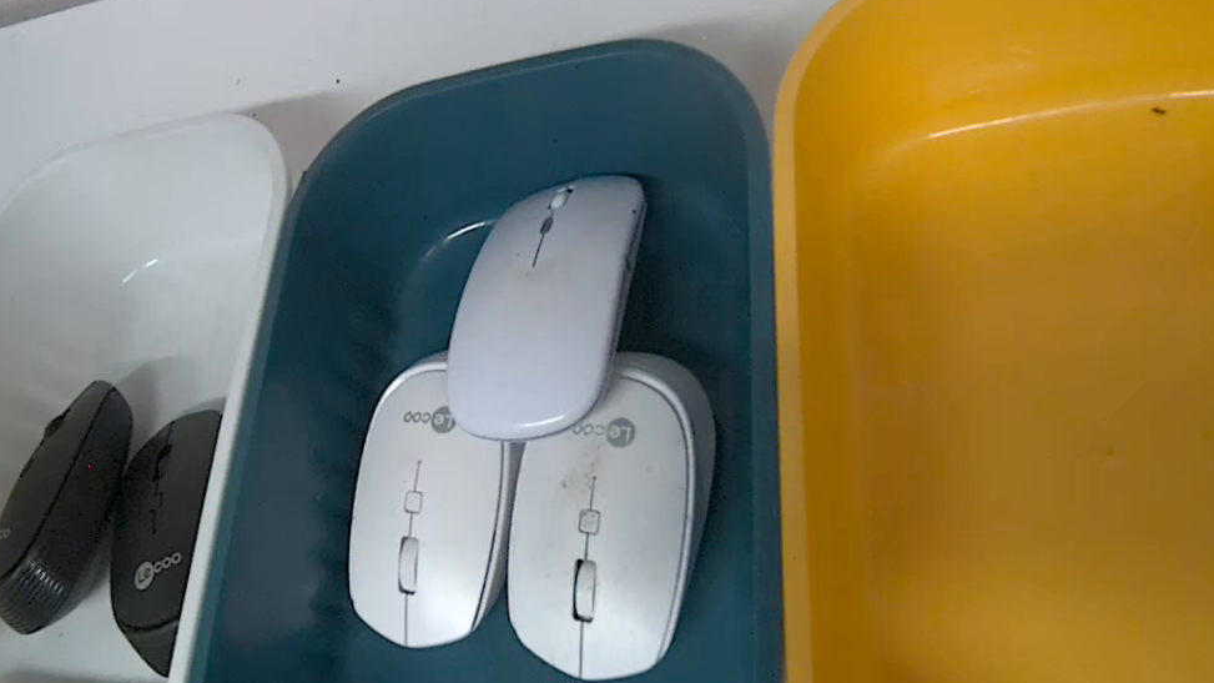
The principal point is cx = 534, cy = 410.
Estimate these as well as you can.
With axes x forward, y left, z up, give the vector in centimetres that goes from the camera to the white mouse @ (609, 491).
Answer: (25.3, -2.1, -2.5)
